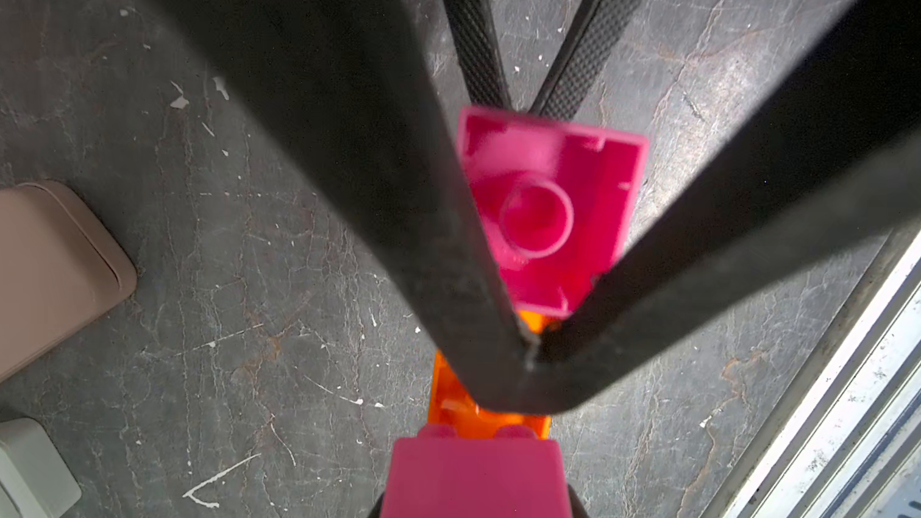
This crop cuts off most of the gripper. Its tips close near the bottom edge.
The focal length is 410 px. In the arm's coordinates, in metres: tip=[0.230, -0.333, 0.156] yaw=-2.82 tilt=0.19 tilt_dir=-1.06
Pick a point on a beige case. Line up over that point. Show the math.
Beige case: pixel (24, 270)
Spot straight below the gripper: (476, 516)
Error right in the picture ≈ -0.230 m
Error up in the picture ≈ 0.026 m
Picture right, in the arm's axes = (cos(yaw), sin(yaw)) = (cos(-2.82), sin(-2.82)) = (-0.949, -0.316)
Picture up, in the arm's axes = (-sin(yaw), cos(yaw)) = (0.316, -0.949)
Move = error right * picture right + error up * picture up = -0.230 * (-0.949, -0.316) + 0.026 * (0.316, -0.949) = (0.226, 0.048) m
Goal = tip + move = (0.230, -0.333) + (0.226, 0.048) = (0.456, -0.285) m
Length of the move = sqrt(0.226^2 + 0.048^2) = 0.231 m
Lined up before the move (within 0.02 m)? 0.231 >= 0.02, so no
